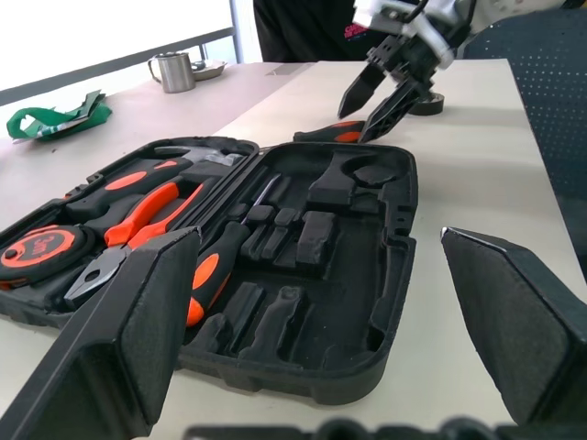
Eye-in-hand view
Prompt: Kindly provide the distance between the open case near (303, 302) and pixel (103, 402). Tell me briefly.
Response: Approximately 14.3 cm.

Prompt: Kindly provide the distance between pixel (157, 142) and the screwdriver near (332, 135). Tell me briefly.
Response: Approximately 19.2 cm.

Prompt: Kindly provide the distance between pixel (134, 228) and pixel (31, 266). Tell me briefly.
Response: Approximately 6.5 cm.

